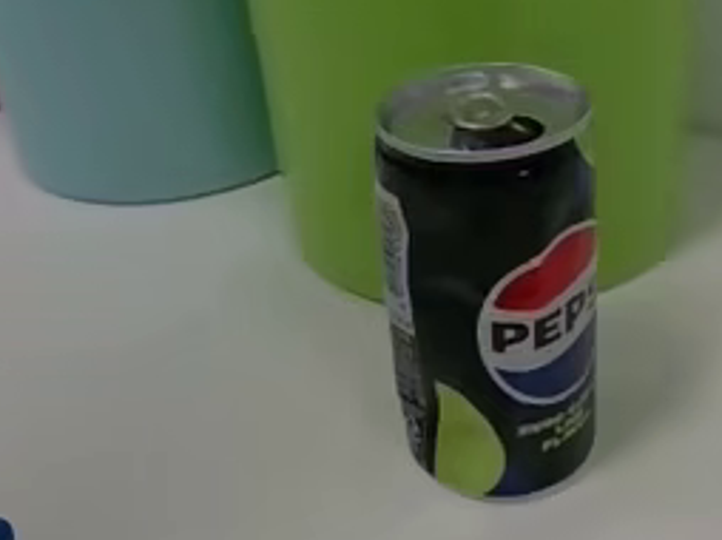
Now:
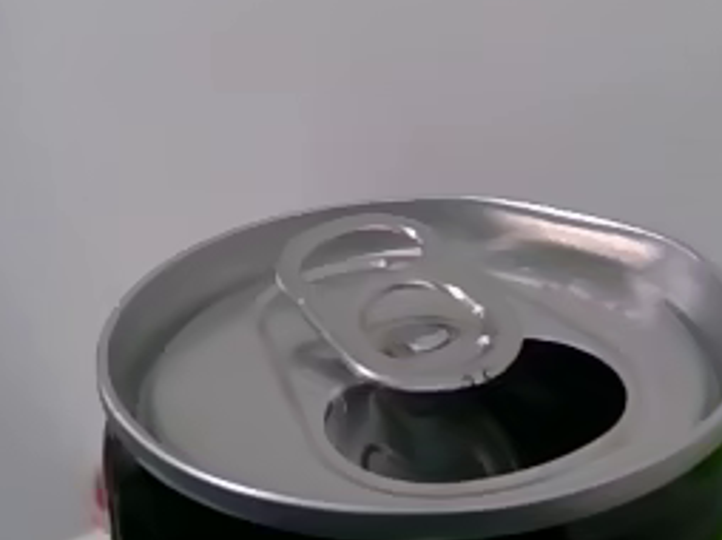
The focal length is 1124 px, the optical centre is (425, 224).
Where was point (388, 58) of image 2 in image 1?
out of view
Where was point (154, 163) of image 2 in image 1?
out of view
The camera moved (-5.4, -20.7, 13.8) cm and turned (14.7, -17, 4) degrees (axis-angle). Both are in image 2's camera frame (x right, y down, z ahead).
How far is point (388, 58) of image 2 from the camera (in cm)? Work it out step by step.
Same point in image 1: out of view, so can't triangulate
Depth by eye ≈ 48.0 cm
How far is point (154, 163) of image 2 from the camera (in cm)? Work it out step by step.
Same point in image 1: out of view, so can't triangulate
Depth by eye ≈ 66.0 cm
